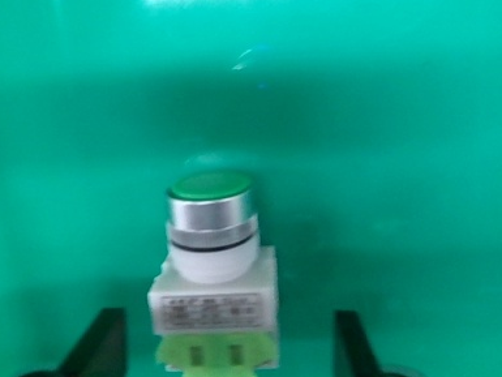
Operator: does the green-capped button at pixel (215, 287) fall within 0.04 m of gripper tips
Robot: Yes
